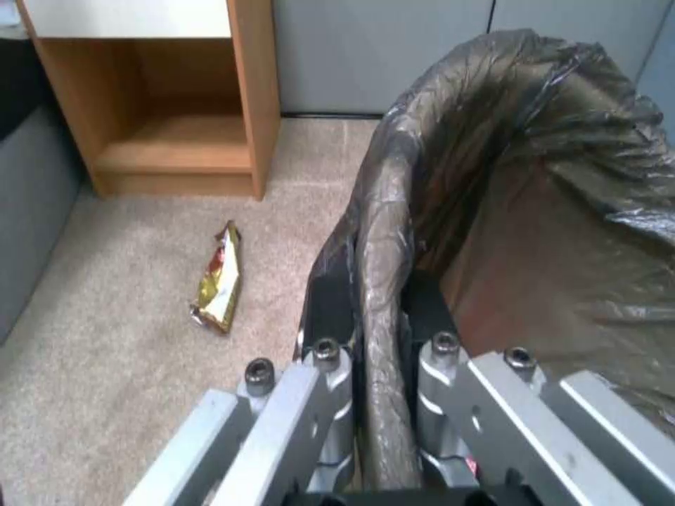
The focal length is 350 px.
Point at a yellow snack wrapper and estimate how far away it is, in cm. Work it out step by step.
Pixel: (220, 282)
Endpoints: (209, 323), (239, 234)
Size in pixels = √((239 - 209)² + (323 - 234)²) = 94 px
Physical size ≈ 17.8 cm
Distance = focal length · physical size / size in pixels = 350 · 17.8 / 94 = 66.3 cm
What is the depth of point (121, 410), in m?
0.524
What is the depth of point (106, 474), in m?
0.473
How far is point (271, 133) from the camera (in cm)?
91.5
